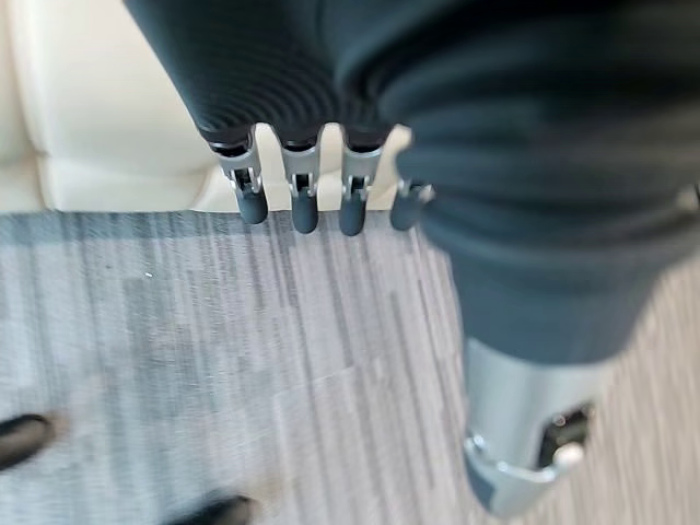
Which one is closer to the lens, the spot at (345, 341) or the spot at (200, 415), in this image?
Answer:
the spot at (200, 415)
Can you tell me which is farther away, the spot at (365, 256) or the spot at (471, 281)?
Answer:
the spot at (365, 256)
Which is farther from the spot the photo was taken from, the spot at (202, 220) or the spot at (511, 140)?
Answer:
the spot at (202, 220)
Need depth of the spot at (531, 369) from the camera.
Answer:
7.3 cm
